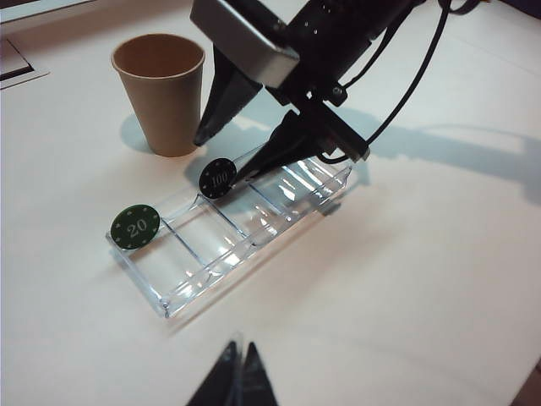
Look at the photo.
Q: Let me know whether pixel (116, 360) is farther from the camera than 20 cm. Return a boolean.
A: true
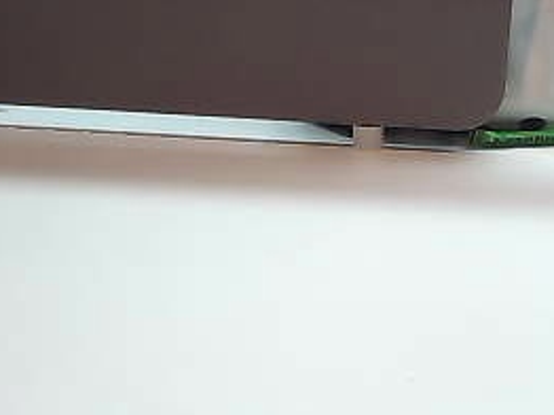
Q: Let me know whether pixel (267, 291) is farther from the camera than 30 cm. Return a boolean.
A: true
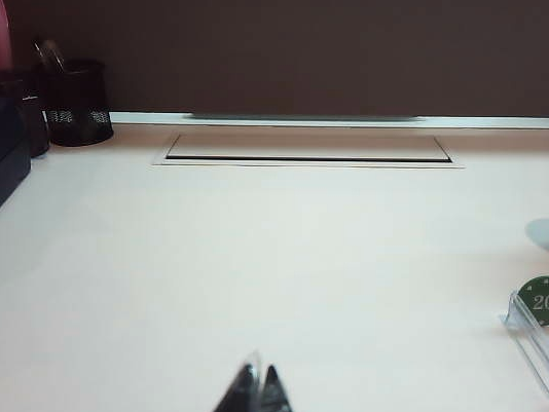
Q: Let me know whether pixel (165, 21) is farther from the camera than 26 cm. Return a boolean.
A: true
